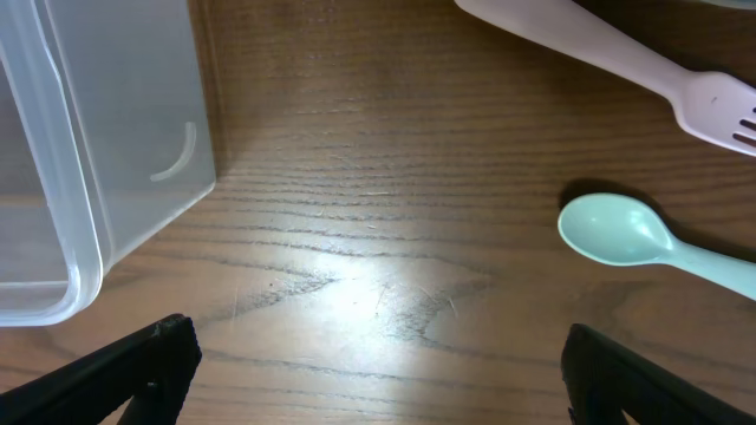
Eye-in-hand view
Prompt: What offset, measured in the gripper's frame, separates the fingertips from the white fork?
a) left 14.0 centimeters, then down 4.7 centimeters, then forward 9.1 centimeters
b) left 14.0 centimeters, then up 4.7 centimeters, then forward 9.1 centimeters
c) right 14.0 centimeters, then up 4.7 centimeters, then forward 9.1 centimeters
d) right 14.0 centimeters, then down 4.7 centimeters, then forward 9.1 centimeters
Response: c) right 14.0 centimeters, then up 4.7 centimeters, then forward 9.1 centimeters

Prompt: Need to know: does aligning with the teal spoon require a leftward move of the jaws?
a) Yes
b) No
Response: b) No

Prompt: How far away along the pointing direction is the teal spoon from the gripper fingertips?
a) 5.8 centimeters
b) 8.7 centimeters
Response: b) 8.7 centimeters

